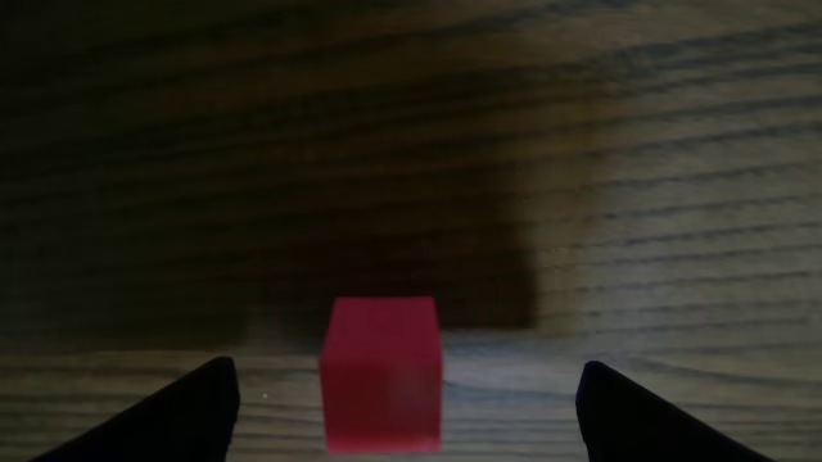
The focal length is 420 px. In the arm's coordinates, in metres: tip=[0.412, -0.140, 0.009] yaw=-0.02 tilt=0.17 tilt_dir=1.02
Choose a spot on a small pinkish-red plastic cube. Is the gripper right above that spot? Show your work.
Small pinkish-red plastic cube: pixel (383, 372)
Going straight down, the gripper lands at: (403, 386)
Error right in the picture: about -0.003 m
Error up in the picture: about 0.014 m
Picture right, in the arm's axes = (cos(yaw), sin(yaw)) = (cos(-0.02), sin(-0.02)) = (1.000, -0.020)
Picture up, in the arm's axes = (-sin(yaw), cos(yaw)) = (0.020, 1.000)
Move = error right * picture right + error up * picture up = -0.003 * (1.000, -0.020) + 0.014 * (0.020, 1.000) = (-0.003, 0.014) m
Goal = tip + move = (0.412, -0.140) + (-0.003, 0.014) = (0.409, -0.126) m
Distance to move = sqrt((-0.003)^2 + 0.014^2) = 0.014 m
Lined up (within 0.02 m)? 0.014 < 0.02, so yes
